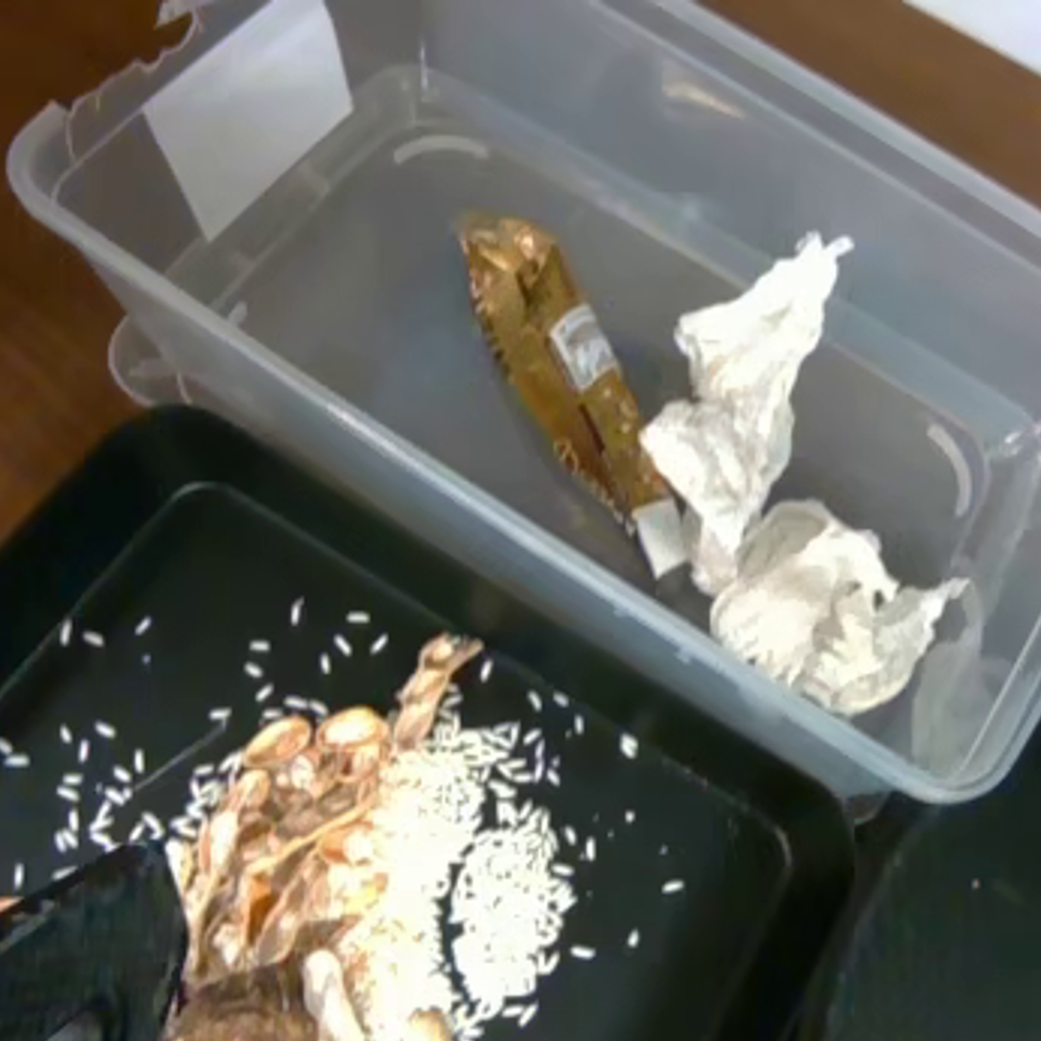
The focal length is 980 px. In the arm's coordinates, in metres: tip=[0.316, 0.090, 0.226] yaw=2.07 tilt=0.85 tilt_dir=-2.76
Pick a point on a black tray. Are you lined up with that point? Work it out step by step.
Black tray: at (191, 537)
Spot straight below the gripper: (552, 925)
Offset right in the picture ≈ -0.130 m
Offset up in the picture ≈ 0.122 m
Picture right, in the arm's axes = (cos(yaw), sin(yaw)) = (cos(2.07), sin(2.07)) = (-0.479, 0.878)
Picture up, in the arm's axes = (-sin(yaw), cos(yaw)) = (-0.878, -0.479)
Move = offset right × picture right + offset up × picture up = -0.130 × (-0.479, 0.878) + 0.122 × (-0.878, -0.479) = (-0.045, -0.173) m
Target = tip + move = (0.316, 0.090) + (-0.045, -0.173) = (0.271, -0.083) m
Length of the move = √((-0.045)² + (-0.173)²) = 0.179 m
Lined up (within 0.02 m)? 0.179 ≥ 0.02, so no
